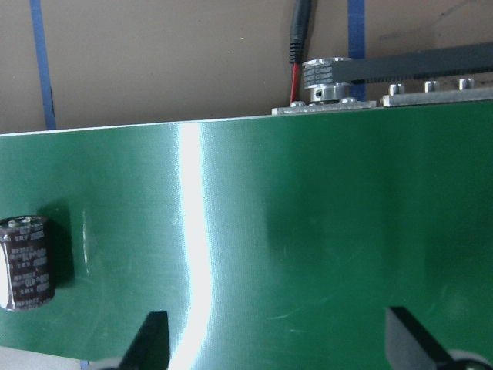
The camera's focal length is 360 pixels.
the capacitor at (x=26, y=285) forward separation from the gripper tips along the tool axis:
5 cm.
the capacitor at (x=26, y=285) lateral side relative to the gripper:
Left.
